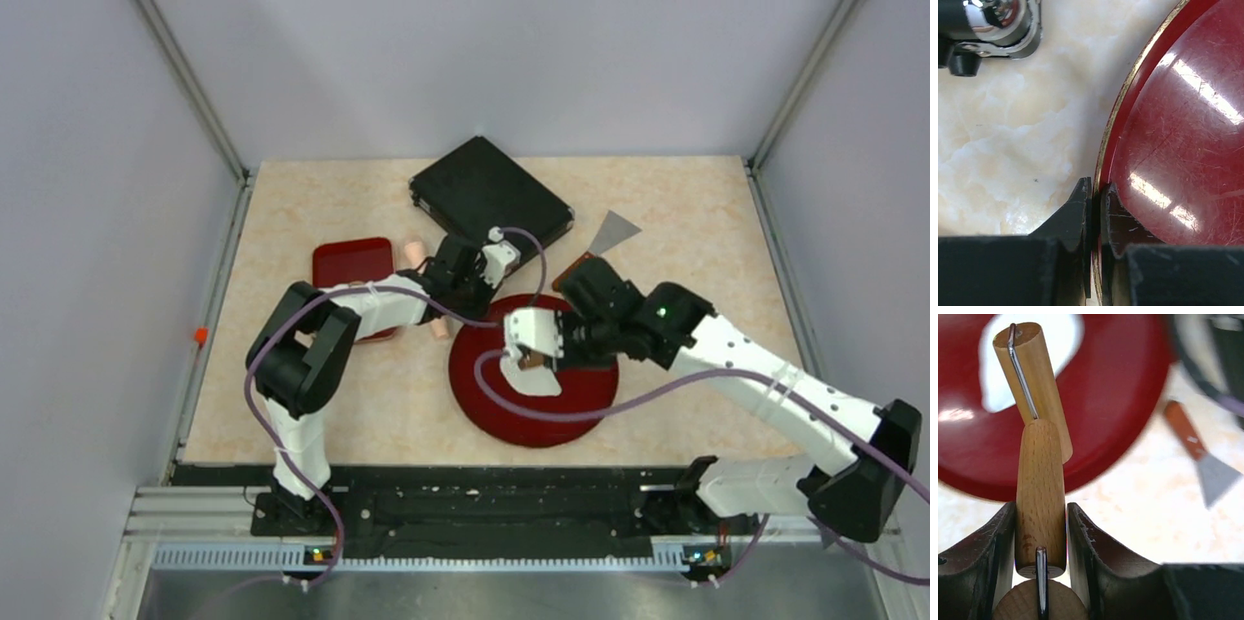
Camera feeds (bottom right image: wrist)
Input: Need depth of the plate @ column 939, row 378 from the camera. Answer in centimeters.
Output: 23.3 cm
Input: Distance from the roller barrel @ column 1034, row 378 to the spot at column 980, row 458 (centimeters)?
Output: 16.1 cm
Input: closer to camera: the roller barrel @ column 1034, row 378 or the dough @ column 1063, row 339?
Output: the roller barrel
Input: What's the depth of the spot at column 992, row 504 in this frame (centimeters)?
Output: 31.7 cm
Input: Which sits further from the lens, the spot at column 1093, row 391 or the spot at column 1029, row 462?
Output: the spot at column 1093, row 391
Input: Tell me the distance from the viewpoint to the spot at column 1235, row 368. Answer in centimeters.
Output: 34.8 cm
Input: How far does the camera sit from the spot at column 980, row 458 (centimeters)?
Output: 28.4 cm
